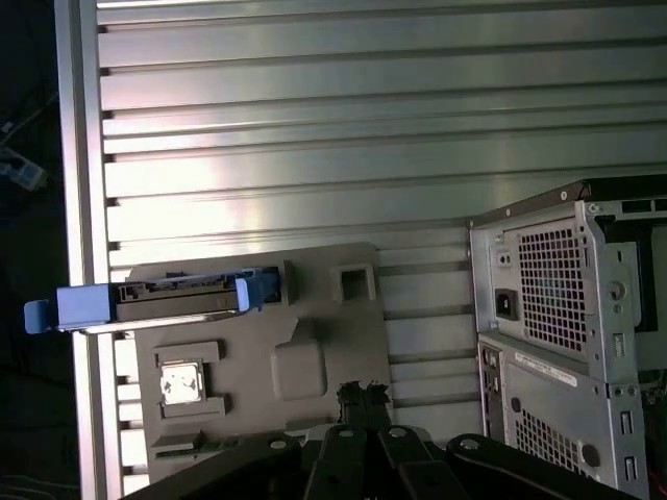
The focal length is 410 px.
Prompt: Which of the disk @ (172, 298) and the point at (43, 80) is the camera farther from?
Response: The point at (43, 80).

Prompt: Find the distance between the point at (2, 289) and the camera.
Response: 113.6 centimeters.

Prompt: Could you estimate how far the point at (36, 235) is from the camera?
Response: 114.5 centimeters.

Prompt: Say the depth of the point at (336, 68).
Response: 37.5 centimeters.

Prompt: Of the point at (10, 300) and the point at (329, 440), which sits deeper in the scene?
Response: The point at (10, 300).

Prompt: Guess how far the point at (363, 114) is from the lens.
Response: 37.5 centimeters.

